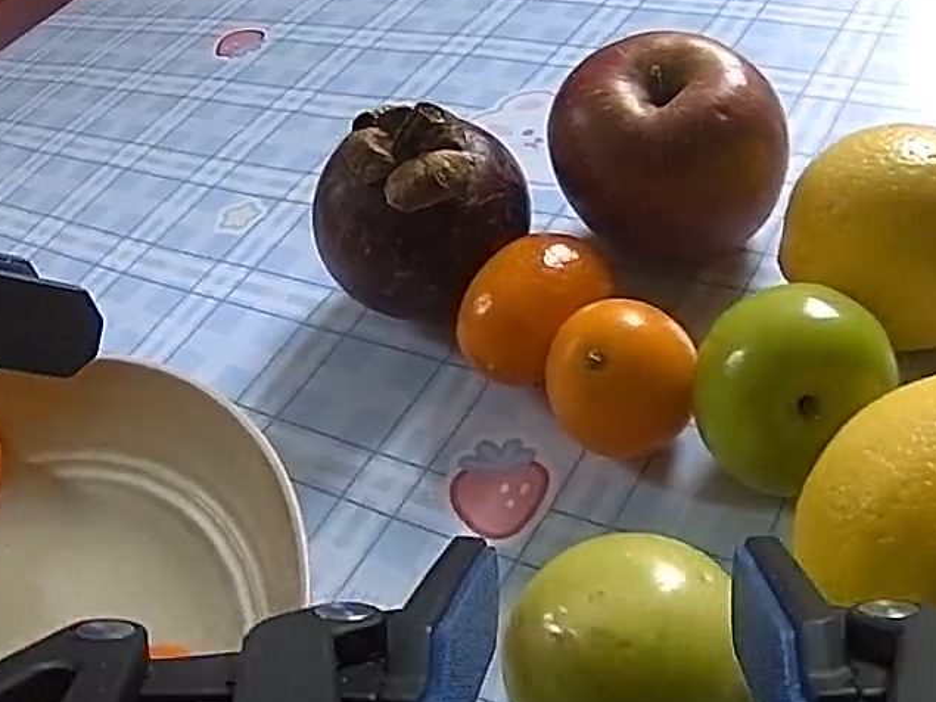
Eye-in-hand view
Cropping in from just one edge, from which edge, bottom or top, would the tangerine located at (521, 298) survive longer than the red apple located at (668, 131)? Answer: top
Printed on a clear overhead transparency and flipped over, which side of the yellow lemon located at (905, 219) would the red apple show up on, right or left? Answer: right
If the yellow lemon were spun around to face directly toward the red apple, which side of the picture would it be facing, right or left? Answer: left
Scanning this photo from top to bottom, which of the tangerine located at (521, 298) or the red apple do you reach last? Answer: the tangerine
